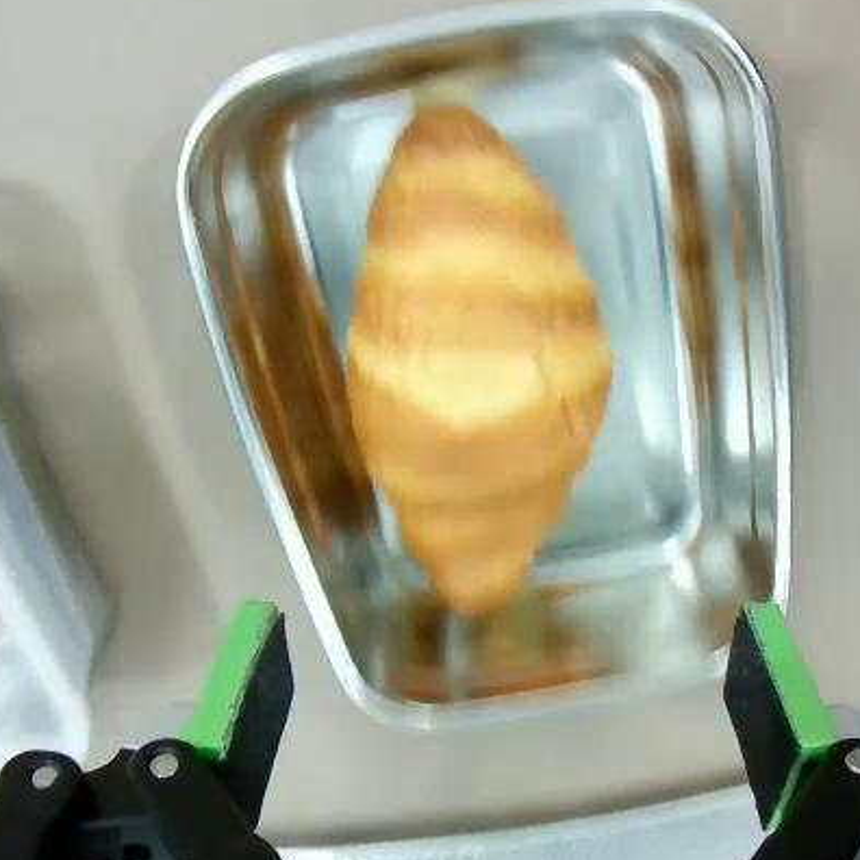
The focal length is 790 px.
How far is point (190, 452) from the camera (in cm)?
23.9
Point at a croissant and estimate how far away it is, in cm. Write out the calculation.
Location: (474, 383)
Endpoints: (348, 342), (610, 385)
Span in pixels = sqrt((610 - 348)^2 + (385 - 342)^2) = 266 px
True span: about 6.6 cm
Depth = focal length * true span / span in pixels = 790 * 6.6 / 266 = 19.6 cm
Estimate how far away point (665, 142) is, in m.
0.201
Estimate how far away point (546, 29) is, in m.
0.152
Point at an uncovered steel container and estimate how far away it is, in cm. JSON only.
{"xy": [735, 190], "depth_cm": 17.8}
